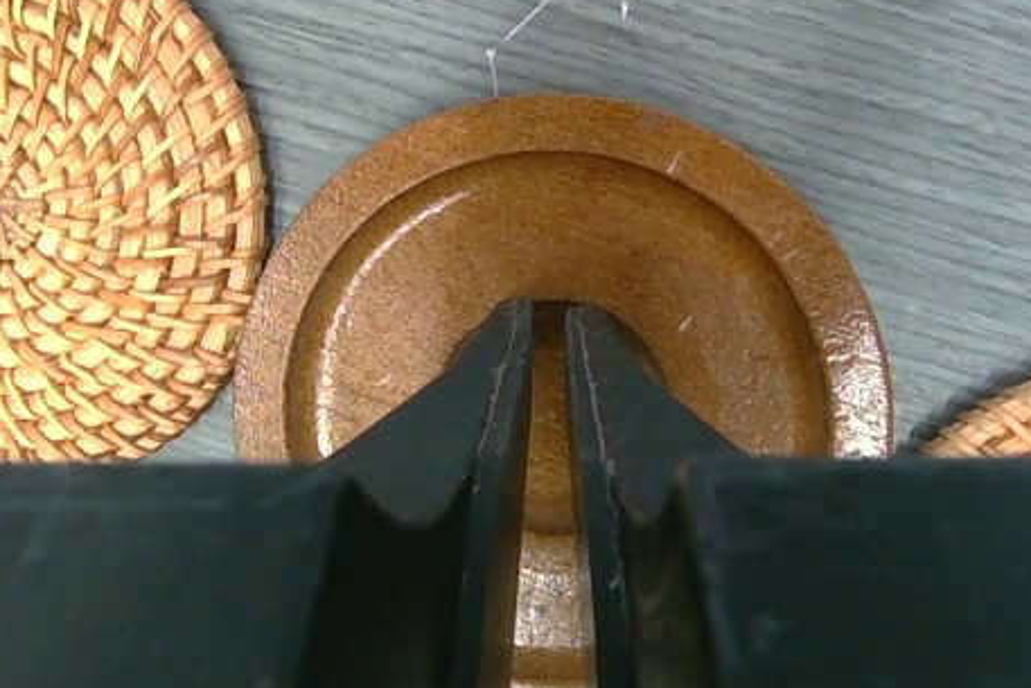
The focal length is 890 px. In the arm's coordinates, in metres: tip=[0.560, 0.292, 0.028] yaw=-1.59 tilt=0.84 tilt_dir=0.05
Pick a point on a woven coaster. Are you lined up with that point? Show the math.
Woven coaster: at (30, 181)
Spot straight below the gripper: (545, 321)
Gap right in the picture ≈ -0.093 m
Gap up in the picture ≈ 0.024 m
Picture right, in the arm's axes = (cos(yaw), sin(yaw)) = (cos(-1.59), sin(-1.59)) = (-0.019, -1.000)
Picture up, in the arm's axes = (-sin(yaw), cos(yaw)) = (1.000, -0.019)
Move = gap right × picture right + gap up × picture up = -0.093 × (-0.019, -1.000) + 0.024 × (1.000, -0.019) = (0.026, 0.093) m
Goal = tip + move = (0.560, 0.292) + (0.026, 0.093) = (0.586, 0.385) m
Length of the move = √(0.026² + 0.093²) = 0.097 m
Lined up (within 0.02 m)? 0.097 ≥ 0.02, so no
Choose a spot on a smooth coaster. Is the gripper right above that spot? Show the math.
Smooth coaster: at (594, 206)
Spot straight below the gripper: (545, 321)
Gap right in the picture ≈ 0.008 m
Gap up in the picture ≈ 0.019 m
Picture right, in the arm's axes = (cos(yaw), sin(yaw)) = (cos(-1.59), sin(-1.59)) = (-0.019, -1.000)
Picture up, in the arm's axes = (-sin(yaw), cos(yaw)) = (1.000, -0.019)
Move = gap right × picture right + gap up × picture up = 0.008 × (-0.019, -1.000) + 0.019 × (1.000, -0.019) = (0.019, -0.008) m
Goal = tip + move = (0.560, 0.292) + (0.019, -0.008) = (0.579, 0.284) m
Length of the move = √(0.019² + (-0.008)²) = 0.021 m
Lined up (within 0.02 m)? 0.021 ≥ 0.02, so no
